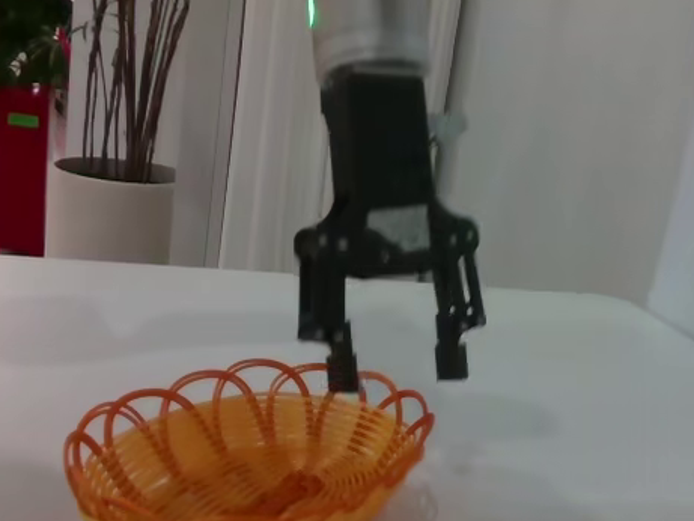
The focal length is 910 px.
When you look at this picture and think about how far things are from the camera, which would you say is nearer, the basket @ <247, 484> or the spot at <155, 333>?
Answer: the basket @ <247, 484>
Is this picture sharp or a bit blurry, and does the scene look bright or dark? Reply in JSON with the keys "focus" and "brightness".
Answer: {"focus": "a bit blurry", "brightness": "bright"}
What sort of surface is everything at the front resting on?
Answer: A smooth white tabletop
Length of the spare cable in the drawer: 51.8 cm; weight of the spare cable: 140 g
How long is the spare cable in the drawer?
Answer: 51.8 cm
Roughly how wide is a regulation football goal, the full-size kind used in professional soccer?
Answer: A full-size soccer goal is 7.32 metres wide between the posts.
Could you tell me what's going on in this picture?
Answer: A black robotic gripper hangs open above an orange woven basket on a white table, with a tall planter and pale curtains behind.
